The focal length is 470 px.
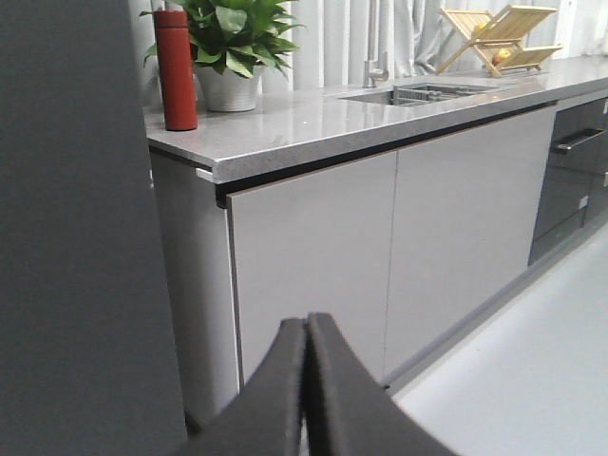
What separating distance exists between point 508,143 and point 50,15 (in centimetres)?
147.1

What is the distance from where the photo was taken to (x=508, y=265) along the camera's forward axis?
1913 millimetres

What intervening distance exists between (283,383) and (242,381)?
3.201 feet

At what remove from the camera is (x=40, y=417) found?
65.0 cm

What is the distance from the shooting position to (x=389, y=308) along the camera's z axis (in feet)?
4.39

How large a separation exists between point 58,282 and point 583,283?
2285mm

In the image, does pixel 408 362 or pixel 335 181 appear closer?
pixel 335 181

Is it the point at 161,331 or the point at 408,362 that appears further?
the point at 408,362

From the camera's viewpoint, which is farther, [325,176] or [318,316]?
[325,176]

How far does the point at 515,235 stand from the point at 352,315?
100.5cm

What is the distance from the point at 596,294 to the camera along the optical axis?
2.12 meters

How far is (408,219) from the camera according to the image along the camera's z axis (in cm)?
129.2

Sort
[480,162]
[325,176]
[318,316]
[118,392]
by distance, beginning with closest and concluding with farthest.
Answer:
[318,316], [118,392], [325,176], [480,162]

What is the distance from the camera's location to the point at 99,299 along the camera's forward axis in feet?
2.21

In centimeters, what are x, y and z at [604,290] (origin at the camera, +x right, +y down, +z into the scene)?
(139.0, 33.5, 215.9)

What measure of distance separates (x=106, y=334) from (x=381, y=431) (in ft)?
2.33

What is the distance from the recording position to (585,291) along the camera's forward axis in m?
2.14

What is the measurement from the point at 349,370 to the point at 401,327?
4.583 feet

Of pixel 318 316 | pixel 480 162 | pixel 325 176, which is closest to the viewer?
pixel 318 316

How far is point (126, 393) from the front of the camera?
29.13 inches

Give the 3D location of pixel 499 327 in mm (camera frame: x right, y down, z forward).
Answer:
(777, 432, 1846)

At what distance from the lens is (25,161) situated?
1.879ft

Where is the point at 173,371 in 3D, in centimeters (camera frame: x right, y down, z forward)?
(-21.7, 26.4, 80.2)
